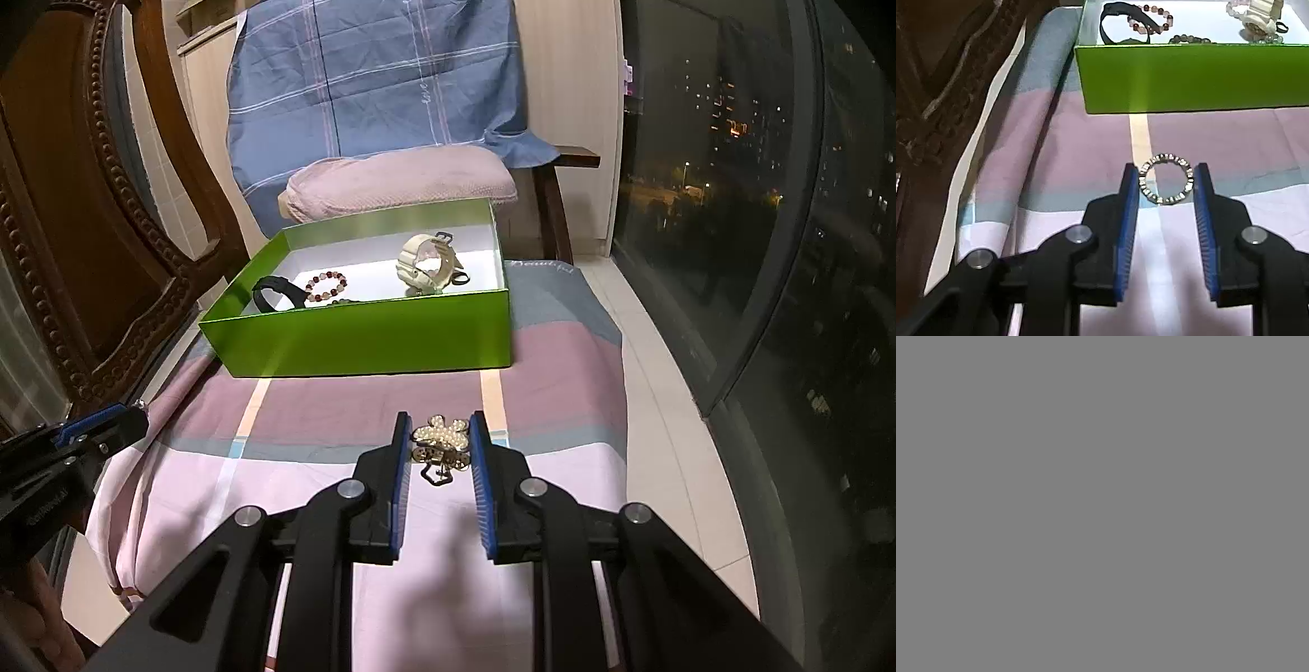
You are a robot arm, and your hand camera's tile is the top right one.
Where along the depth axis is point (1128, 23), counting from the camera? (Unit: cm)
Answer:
35.6 centimetres.
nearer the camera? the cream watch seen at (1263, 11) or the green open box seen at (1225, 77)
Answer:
The green open box.
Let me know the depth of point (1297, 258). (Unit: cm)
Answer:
6.7 centimetres.
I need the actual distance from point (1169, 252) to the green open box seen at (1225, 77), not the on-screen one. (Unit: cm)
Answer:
14.3 centimetres.
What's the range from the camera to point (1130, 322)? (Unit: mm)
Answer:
188 millimetres.
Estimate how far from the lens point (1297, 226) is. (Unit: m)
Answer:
0.206 metres.
